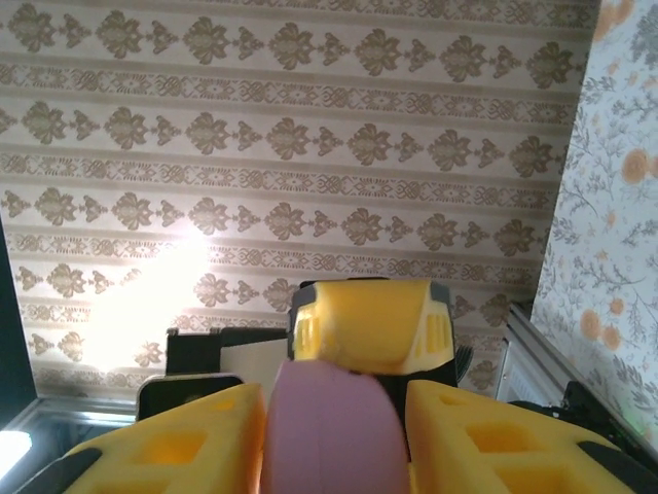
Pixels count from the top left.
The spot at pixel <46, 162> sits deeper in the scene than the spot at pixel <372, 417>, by 611 mm.
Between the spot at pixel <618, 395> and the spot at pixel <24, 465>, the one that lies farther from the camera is the spot at pixel <24, 465>.
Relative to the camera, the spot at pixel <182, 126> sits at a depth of 667 mm.
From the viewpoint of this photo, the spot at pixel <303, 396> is 81 mm away.
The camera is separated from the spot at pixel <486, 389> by 796 mm.
